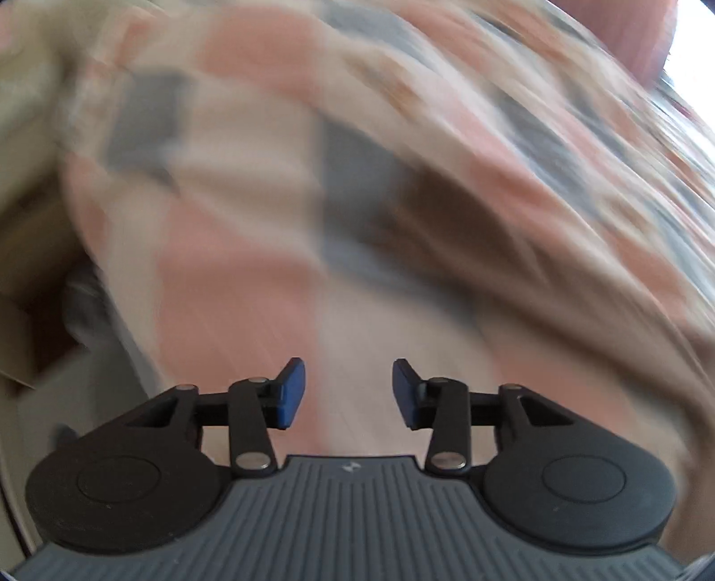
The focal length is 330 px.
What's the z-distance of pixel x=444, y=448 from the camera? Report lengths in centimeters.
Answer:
6.4 cm
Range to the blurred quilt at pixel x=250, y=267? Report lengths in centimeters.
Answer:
23.6 cm
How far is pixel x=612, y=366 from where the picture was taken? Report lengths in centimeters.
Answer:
21.8 cm
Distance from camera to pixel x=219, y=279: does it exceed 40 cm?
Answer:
no
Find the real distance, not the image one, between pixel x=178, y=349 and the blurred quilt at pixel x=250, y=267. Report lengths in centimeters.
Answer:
8.1 cm
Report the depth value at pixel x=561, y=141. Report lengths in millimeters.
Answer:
398 mm
